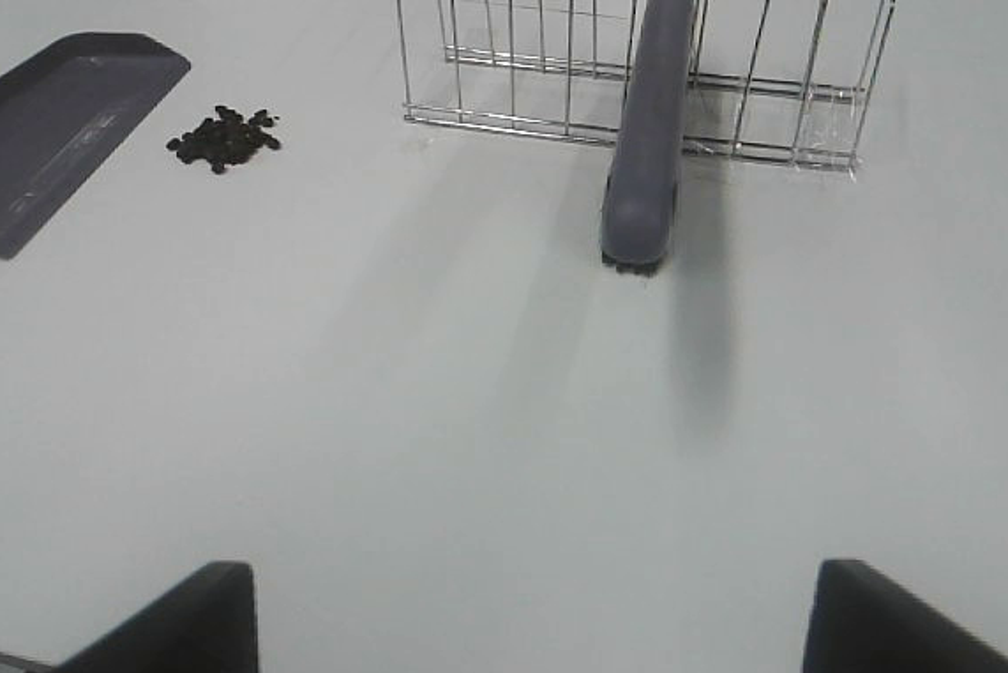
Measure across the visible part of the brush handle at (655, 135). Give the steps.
Actual size ≈ 3.4 cm
Edge pixels: (621, 130), (684, 140)
Size in the image = √((684 − 621)² + (140 − 130)²) = 64 px
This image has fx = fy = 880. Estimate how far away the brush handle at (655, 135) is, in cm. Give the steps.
Distance from the camera = focal length × actual size ÷ size in the image = 880 × 3.4 ÷ 64 = 46.8 cm
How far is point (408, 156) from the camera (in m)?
0.570
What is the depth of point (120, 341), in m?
0.468
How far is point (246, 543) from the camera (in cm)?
39.0
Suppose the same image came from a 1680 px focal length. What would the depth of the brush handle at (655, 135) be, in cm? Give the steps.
Distance from the camera = focal length × actual size ÷ size in the image = 1680 × 3.4 ÷ 64 = 89.2 cm
